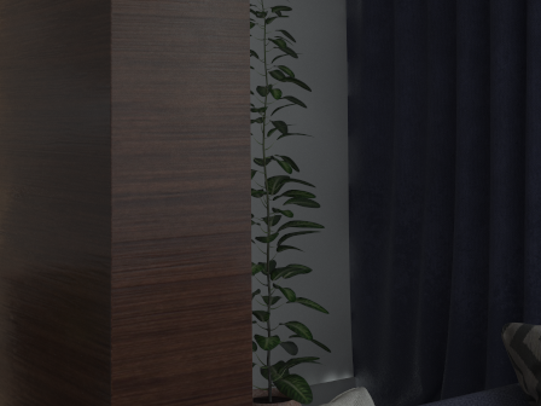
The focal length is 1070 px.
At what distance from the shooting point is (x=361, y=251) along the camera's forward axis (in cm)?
468

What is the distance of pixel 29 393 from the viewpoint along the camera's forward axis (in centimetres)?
353

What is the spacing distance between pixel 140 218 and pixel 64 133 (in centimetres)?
41

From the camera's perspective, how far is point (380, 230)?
461 cm

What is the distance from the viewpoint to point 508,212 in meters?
3.93

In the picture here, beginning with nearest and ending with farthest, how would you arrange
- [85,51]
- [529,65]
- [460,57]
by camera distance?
[85,51] < [529,65] < [460,57]

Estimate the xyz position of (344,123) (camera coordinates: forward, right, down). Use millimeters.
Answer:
(4710, 329, -350)

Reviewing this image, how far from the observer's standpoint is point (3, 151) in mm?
3673

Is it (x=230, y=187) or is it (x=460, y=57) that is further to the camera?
(x=460, y=57)

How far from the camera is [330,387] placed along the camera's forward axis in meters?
4.74

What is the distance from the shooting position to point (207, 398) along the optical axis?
3189 mm

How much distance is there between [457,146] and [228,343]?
136 cm

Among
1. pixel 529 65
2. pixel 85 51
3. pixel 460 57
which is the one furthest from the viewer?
pixel 460 57

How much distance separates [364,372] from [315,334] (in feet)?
0.91

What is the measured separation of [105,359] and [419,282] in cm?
171

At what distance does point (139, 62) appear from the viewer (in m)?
2.99

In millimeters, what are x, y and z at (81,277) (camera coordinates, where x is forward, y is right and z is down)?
(3160, -543, 208)

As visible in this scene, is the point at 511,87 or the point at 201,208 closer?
the point at 201,208

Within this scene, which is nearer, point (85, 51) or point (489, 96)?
point (85, 51)

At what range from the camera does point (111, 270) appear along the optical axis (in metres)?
2.99

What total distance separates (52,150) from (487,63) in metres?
1.71

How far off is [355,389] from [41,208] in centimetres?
151

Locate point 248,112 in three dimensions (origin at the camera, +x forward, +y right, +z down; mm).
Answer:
(3201, -67, -270)
